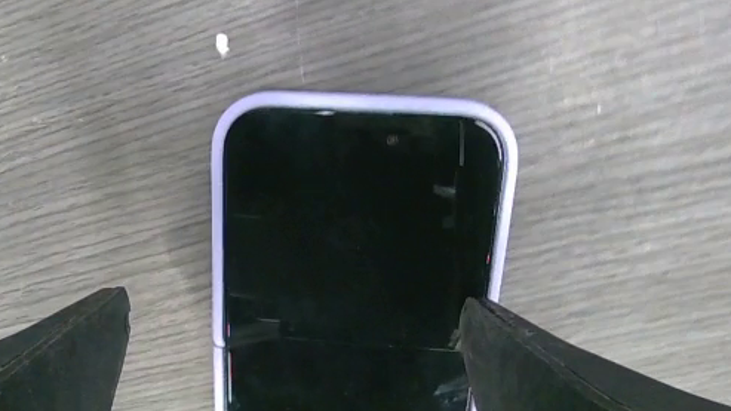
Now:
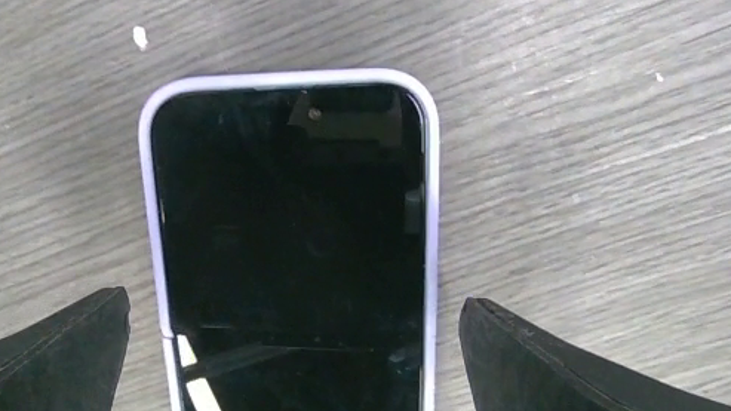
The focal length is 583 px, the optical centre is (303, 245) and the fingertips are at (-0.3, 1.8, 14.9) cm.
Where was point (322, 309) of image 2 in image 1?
[376, 331]
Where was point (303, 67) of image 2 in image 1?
[384, 90]
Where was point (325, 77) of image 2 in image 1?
[408, 104]
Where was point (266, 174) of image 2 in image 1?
[336, 193]
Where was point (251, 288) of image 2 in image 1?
[307, 303]
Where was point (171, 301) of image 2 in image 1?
[225, 308]
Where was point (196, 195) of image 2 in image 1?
[263, 205]
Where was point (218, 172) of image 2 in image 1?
[289, 187]
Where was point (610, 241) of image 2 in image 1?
[677, 293]
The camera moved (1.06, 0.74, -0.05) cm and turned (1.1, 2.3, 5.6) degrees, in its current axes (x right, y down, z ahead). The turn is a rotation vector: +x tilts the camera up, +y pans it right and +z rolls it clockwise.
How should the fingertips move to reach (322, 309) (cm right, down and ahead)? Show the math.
Match in image 1: (376, 331)
Lens distortion: small
Without the rotation = (376, 331) rotated by (-1.1, -2.3, -5.6) degrees = (361, 336)
Disparity in x = 361 - 322 = 39 px
Pixels from centre = 361 - 303 = 58 px
Depth = (focal length * move right - pixels from centre * move ahead) / disparity = (583 * 1.06 - 58 * (-0.05)) / 39 = (617.98 - (-2.9)) / 39 = 620.88 / 39 = 15.9 cm
Right of the camera = (x - centre x) * depth / focal length = (322 - 303) * 15.9 / 583 = 0.5 cm
Down from the camera = (y - centre y) * depth / focal length = (309 - 245) * 15.9 / 583 = 1.7 cm
From the fingertips = (right, down, depth) - fingertips = (0.5, 1.7, 15.9) - (-0.3, 1.8, 14.9) = (0.8, -0.1, 1.0) cm
Between the fingers? maybe
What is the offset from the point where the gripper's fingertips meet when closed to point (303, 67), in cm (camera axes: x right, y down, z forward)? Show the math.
Match in image 1: (384, 90)
Lens distortion: small
Without the rotation = (384, 90) rotated by (-1.1, -2.3, -5.6) degrees = (345, 97)
Disparity in x = 345 - 303 = 42 px
Pixels from centre = 345 - 303 = 42 px
Depth = (focal length * move right - pixels from centre * move ahead) / disparity = (583 * 1.06 - 42 * (-0.05)) / 42 = (617.98 - (-2.1)) / 42 = 620.08 / 42 = 14.8 cm
Right of the camera = (x - centre x) * depth / focal length = (303 - 303) * 14.8 / 583 = 0.0 cm
Down from the camera = (y - centre y) * depth / focal length = (67 - 245) * 14.8 / 583 = -4.5 cm
From the fingertips = (right, down, depth) - fingertips = (0.0, -4.5, 14.8) - (-0.3, 1.8, 14.9) = (0.3, -6.3, -0.1) cm
Between the fingers? no
